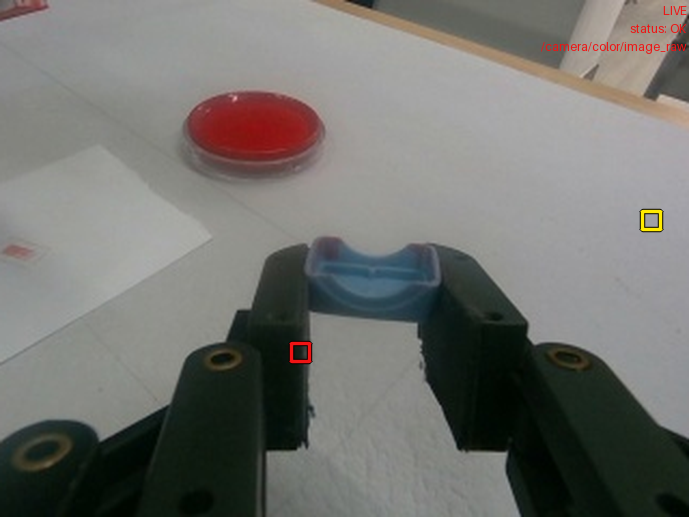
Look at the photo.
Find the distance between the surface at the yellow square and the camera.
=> It's 25.7 centimetres away.
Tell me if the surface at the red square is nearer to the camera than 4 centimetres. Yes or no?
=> No.
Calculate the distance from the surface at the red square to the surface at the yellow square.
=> They're about 25.9 centimetres apart.
